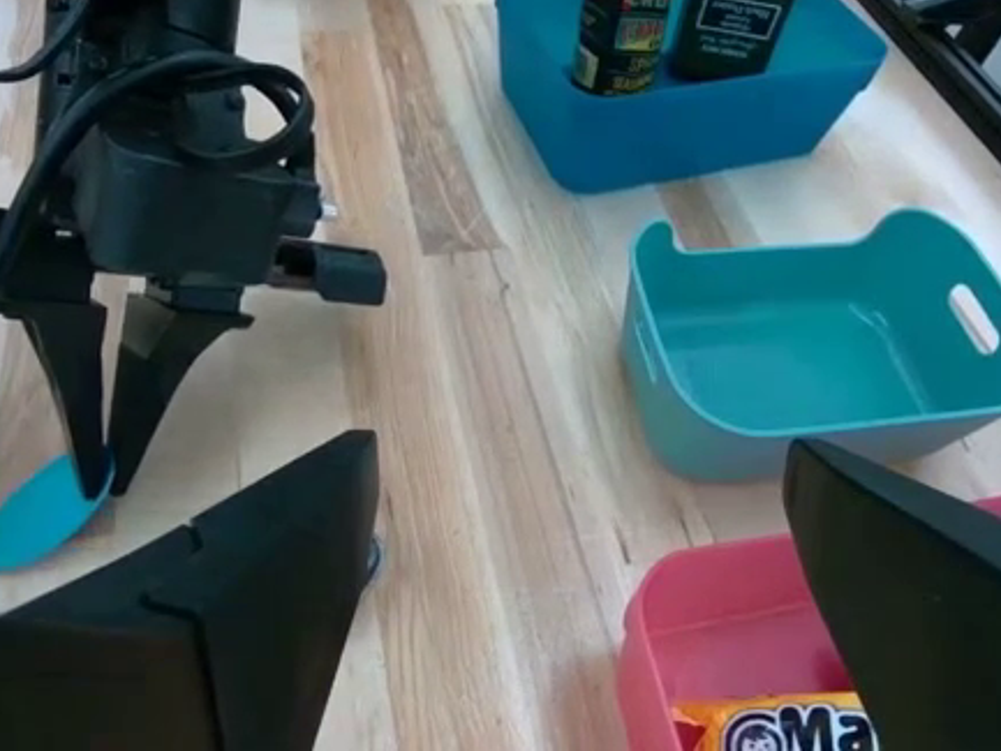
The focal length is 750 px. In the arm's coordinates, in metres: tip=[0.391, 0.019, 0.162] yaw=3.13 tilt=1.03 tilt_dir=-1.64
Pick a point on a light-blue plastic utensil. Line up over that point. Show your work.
Light-blue plastic utensil: at (45, 511)
Where the gripper would land: (496, 717)
Gap right in the picture ≈ -0.162 m
Gap up in the picture ≈ 0.059 m
Picture right, in the arm's axes = (cos(yaw), sin(yaw)) = (cos(3.13), sin(3.13)) = (-1.000, 0.012)
Picture up, in the arm's axes = (-sin(yaw), cos(yaw)) = (-0.012, -1.000)
Move = gap right * picture right + gap up * picture up = -0.162 * (-1.000, 0.012) + 0.059 * (-0.012, -1.000) = (0.161, -0.061) m
Target = tip + move = (0.391, 0.019) + (0.161, -0.061) = (0.552, -0.042) m
Length of the move = sqrt(0.161^2 + (-0.061)^2) = 0.172 m
Lined up to begin with (within 0.02 m)? 0.172 >= 0.02, so no
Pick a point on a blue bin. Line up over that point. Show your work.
Blue bin: at (683, 130)
Where the gripper would land: (496, 717)
Gap right in the picture ≈ 0.085 m
Gap up in the picture ≈ 0.263 m
Picture right, in the arm's axes = (cos(yaw), sin(yaw)) = (cos(3.13), sin(3.13)) = (-1.000, 0.012)
Picture up, in the arm's axes = (-sin(yaw), cos(yaw)) = (-0.012, -1.000)
Move = gap right * picture right + gap up * picture up = 0.085 * (-1.000, 0.012) + 0.263 * (-0.012, -1.000) = (-0.088, -0.262) m
Target = tip + move = (0.391, 0.019) + (-0.088, -0.262) = (0.303, -0.243) m
Length of the move = sqrt((-0.088)^2 + (-0.262)^2) = 0.276 m
Lined up to begin with (within 0.02 m)? 0.276 >= 0.02, so no
